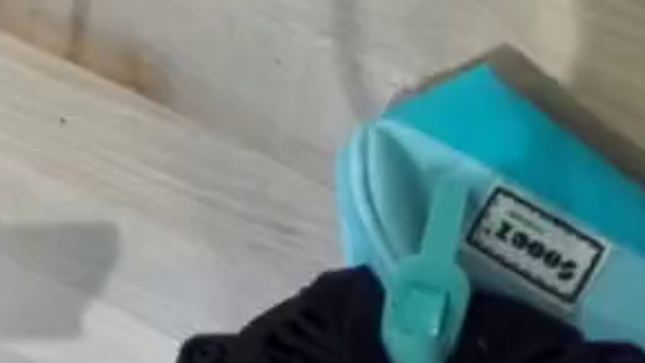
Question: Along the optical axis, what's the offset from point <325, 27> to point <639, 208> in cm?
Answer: -5.4 centimetres.

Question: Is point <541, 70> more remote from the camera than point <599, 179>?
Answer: Yep.

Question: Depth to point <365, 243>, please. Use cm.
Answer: 20.1 centimetres.

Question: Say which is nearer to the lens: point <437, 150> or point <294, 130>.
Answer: Point <437, 150>.

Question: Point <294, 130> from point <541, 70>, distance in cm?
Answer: 8.2 centimetres.

